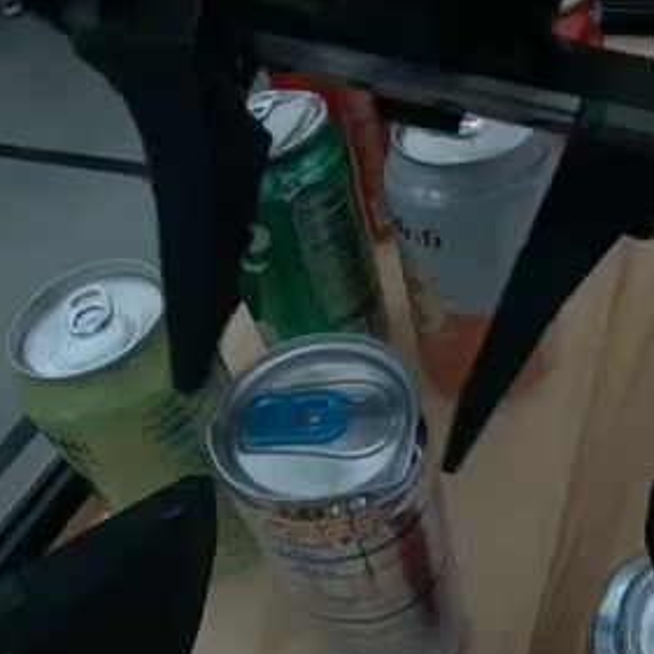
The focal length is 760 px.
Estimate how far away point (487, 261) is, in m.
0.282
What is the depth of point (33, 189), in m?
2.338
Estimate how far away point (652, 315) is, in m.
0.418
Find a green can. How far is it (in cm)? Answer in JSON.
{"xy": [310, 285], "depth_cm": 32.8}
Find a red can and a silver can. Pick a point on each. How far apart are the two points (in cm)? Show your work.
Red can: pixel (580, 17), depth ≈ 32.5 cm
Silver can: pixel (315, 429), depth ≈ 17.7 cm
Offset in the image plane ≈ 19.9 cm
Depth offset = 32.5 - 17.7 = 14.8 cm
Distance = sqrt(offset in the image plane^2 + depth offset^2) = sqrt(19.9^2 + 14.8^2) = 24.8 cm
